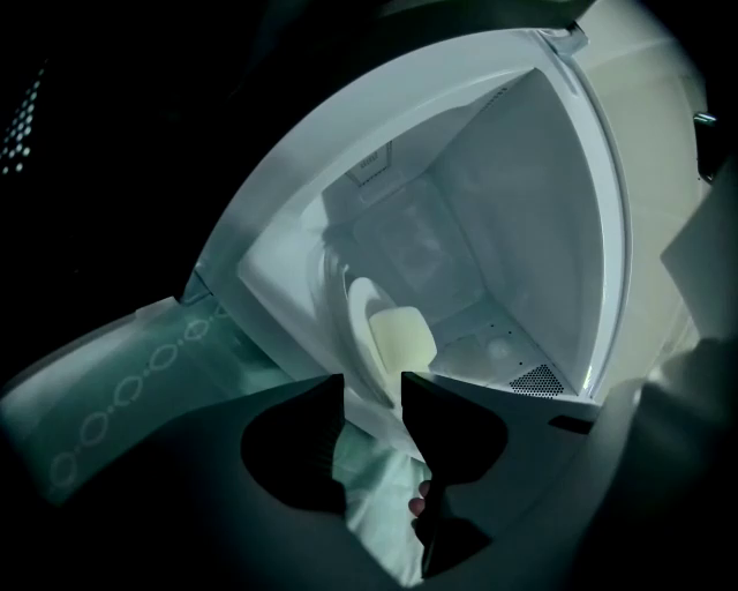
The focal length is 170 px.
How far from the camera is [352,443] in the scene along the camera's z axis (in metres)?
0.13

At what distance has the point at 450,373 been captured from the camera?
25.1 cm

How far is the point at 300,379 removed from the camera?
0.346ft

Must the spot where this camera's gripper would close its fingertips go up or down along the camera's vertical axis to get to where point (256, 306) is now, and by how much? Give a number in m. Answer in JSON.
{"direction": "up", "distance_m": 0.046}

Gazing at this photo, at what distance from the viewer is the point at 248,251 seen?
71 mm

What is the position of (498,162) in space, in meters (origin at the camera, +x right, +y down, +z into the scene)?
(0.126, -0.127, 0.122)

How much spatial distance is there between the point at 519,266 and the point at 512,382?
158 millimetres

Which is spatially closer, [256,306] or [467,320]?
[256,306]

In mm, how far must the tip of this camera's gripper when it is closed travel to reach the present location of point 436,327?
284

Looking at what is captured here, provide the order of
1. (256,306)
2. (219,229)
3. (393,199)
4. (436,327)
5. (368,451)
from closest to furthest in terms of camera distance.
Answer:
(219,229) → (256,306) → (368,451) → (393,199) → (436,327)

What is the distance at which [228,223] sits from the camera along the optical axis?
0.06m

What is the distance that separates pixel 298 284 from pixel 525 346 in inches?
11.77

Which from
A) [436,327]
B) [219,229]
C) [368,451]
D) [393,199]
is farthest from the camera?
[436,327]

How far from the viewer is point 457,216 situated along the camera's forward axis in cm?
27.2

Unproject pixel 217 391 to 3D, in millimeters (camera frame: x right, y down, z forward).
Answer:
(-88, 58, 74)

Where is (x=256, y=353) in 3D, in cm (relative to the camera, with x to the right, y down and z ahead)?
(-7.8, 4.2, 10.5)

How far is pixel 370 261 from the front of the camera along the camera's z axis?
0.33 metres

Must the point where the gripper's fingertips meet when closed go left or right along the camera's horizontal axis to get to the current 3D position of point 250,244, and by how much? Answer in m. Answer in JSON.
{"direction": "left", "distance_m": 0.062}

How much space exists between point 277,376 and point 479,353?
0.28 meters

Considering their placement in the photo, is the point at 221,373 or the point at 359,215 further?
the point at 359,215

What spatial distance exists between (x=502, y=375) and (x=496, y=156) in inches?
10.42

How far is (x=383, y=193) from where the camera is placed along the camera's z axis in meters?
0.26

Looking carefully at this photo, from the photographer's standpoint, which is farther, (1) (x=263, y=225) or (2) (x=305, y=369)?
(2) (x=305, y=369)

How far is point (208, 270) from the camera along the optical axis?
0.239ft

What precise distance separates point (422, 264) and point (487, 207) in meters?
0.16

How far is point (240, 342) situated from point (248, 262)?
58 mm

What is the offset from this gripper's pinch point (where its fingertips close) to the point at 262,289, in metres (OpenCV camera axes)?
(-0.066, -0.055, -0.024)
